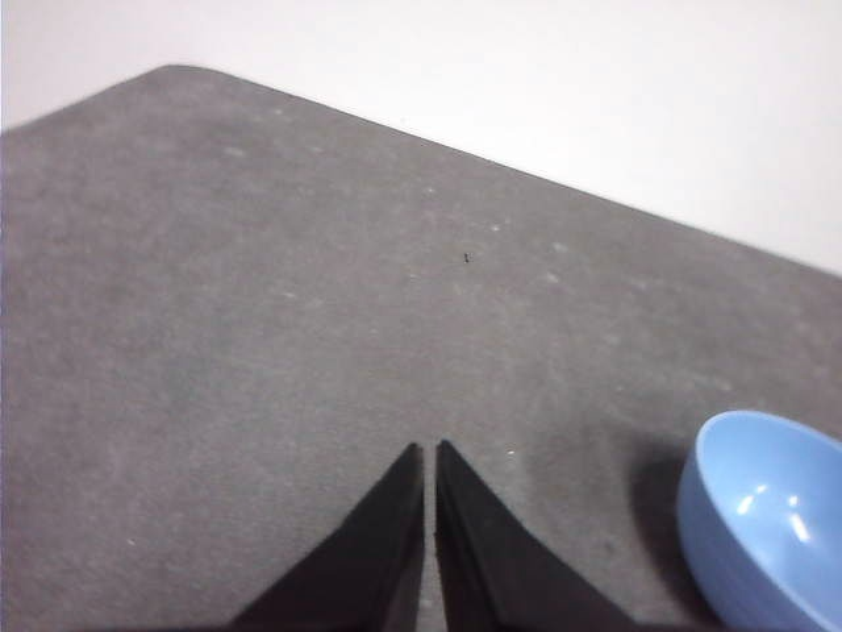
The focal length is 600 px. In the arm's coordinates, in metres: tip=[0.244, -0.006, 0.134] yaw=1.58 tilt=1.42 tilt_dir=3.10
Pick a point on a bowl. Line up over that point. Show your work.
Bowl: at (771, 520)
Spot straight below the gripper: below the image
Error right in the image: about 0.212 m
Error up in the image: about 0.123 m
Image right, in the arm's axes = (cos(yaw), sin(yaw)) = (cos(1.58), sin(1.58)) = (-0.009, 1.000)
Image up, in the arm's axes = (-sin(yaw), cos(yaw)) = (-1.000, -0.009)
Move = error right * image right + error up * image up = 0.212 * (-0.009, 1.000) + 0.123 * (-1.000, -0.009) = (-0.125, 0.211) m
New position = tip + move = (0.244, -0.006) + (-0.125, 0.211) = (0.119, 0.205) m
Length of the move = sqrt((-0.125)^2 + 0.211^2) = 0.245 m
Already lined up (within 0.02 m)? 0.245 >= 0.02, so no
